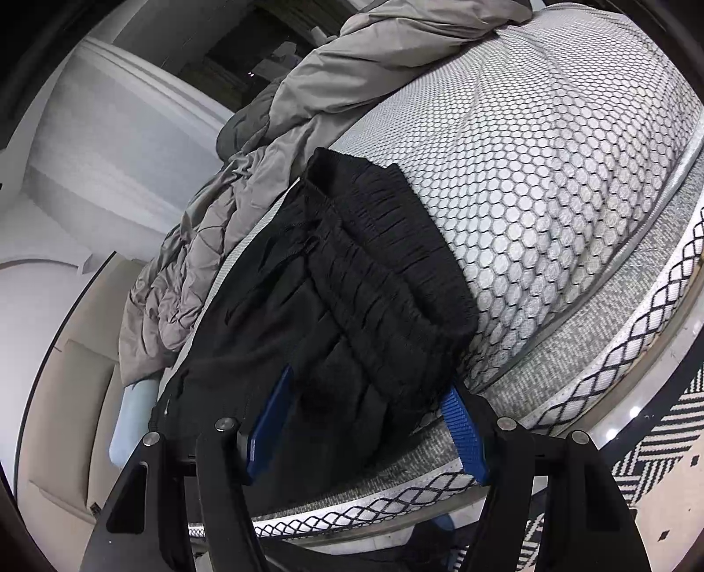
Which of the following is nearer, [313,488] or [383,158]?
[313,488]

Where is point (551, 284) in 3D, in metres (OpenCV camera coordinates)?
(0.094, -0.008, 0.109)

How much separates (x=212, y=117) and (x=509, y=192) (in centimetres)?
239.2

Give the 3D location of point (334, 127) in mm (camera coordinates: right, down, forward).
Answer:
(-65, -412, 545)

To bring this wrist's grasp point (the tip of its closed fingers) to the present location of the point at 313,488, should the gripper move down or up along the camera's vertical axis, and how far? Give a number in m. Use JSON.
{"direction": "down", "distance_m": 0.083}

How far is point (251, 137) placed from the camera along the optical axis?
0.656 meters

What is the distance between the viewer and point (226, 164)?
80.7 centimetres

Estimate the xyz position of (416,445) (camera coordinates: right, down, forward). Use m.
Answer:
(0.033, 0.085, 0.141)

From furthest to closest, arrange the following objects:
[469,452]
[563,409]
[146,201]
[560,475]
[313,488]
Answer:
1. [146,201]
2. [313,488]
3. [563,409]
4. [469,452]
5. [560,475]

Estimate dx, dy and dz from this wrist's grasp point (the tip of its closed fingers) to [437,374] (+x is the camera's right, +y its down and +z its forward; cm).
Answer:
(3.2, -0.5, -1.8)

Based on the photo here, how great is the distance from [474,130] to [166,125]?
241.9 cm

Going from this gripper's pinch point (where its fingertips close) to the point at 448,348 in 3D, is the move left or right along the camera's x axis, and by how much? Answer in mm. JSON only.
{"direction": "right", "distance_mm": 37}

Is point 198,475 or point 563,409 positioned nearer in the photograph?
point 198,475

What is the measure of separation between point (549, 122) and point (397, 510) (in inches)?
10.71

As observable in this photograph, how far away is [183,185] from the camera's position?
1870 millimetres

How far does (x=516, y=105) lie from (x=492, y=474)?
254 millimetres

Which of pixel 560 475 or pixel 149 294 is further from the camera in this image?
pixel 149 294

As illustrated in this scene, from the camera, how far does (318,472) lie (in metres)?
0.139

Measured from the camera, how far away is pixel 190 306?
792 millimetres

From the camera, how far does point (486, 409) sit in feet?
0.270

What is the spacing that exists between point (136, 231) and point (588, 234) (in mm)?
2984

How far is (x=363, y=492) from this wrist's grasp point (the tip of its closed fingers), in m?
0.090

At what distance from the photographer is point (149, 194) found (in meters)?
1.757

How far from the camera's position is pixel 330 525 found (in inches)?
5.60

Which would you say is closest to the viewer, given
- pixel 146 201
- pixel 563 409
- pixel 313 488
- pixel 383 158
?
pixel 563 409

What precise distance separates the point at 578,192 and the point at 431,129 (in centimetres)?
19.8

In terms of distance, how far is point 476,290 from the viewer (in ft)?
0.438
